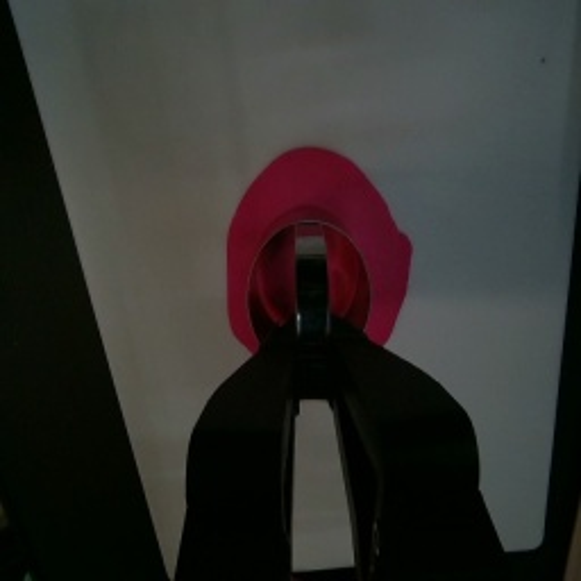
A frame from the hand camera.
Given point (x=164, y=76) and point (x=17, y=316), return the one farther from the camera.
Point (x=17, y=316).
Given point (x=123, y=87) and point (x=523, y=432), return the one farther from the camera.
Point (x=523, y=432).
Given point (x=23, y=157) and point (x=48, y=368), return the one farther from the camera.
Point (x=48, y=368).
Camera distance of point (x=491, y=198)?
Roughly 20 centimeters.
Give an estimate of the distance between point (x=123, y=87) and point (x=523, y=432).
Roughly 30 centimeters.
